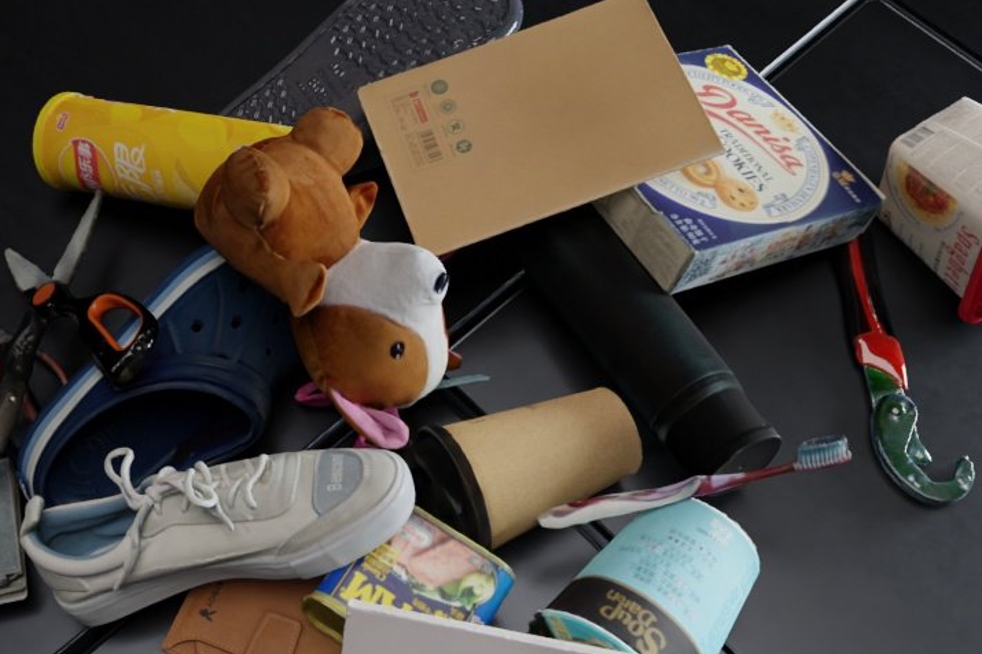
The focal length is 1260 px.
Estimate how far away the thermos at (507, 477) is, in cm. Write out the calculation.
Edges: (417, 498), (642, 446)
Physical size across the line of sight ≈ 14.7 cm
Size in pixels = √((642 − 417)² + (498 − 446)²) = 231 px
Depth = focal length × physical size / size in pixels = 1260 × 14.7 / 231 = 80.2 cm
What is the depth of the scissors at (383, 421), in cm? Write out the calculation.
Edges: (297, 389), (487, 380)
Physical size across the line of sight ≈ 12.6 cm
Size in pixels = √((487 − 297)² + (389 − 380)²) = 190 px
Depth = focal length × physical size / size in pixels = 1260 × 12.6 / 190 = 83.6 cm
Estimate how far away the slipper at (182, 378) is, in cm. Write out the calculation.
Edges: (255, 284), (47, 506)
Physical size across the line of sight ≈ 19.5 cm
Size in pixels = √((255 − 47)² + (506 − 284)²) = 304 px
Depth = focal length × physical size / size in pixels = 1260 × 19.5 / 304 = 80.8 cm
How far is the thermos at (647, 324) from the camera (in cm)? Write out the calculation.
Edges: (545, 220), (747, 471)
Physical size across the line of sight ≈ 21.5 cm
Size in pixels = √((747 − 545)² + (471 − 220)²) = 322 px
Depth = focal length × physical size / size in pixels = 1260 × 21.5 / 322 = 84.1 cm
